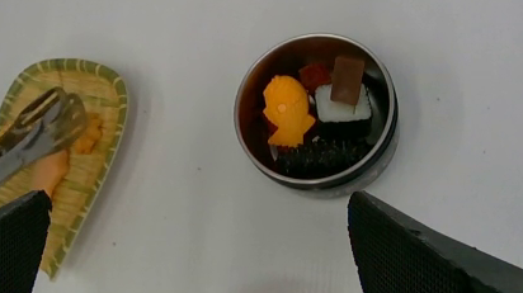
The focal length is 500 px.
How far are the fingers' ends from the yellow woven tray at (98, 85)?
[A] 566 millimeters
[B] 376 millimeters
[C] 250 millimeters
B
